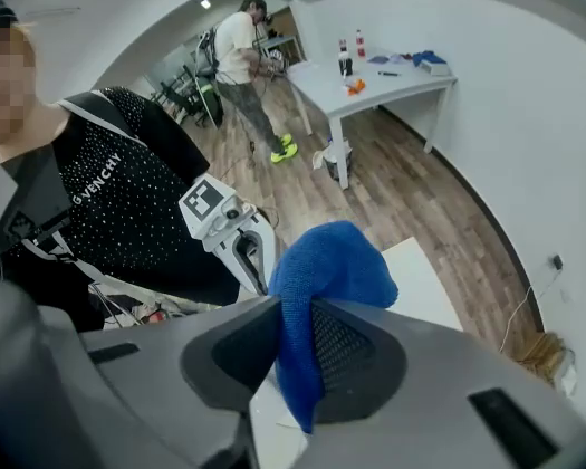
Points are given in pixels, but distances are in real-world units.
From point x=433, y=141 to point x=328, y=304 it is 187.1 cm.
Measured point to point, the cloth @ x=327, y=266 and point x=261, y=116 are 161.7 cm apart.
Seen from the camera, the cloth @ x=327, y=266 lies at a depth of 10.1 cm.
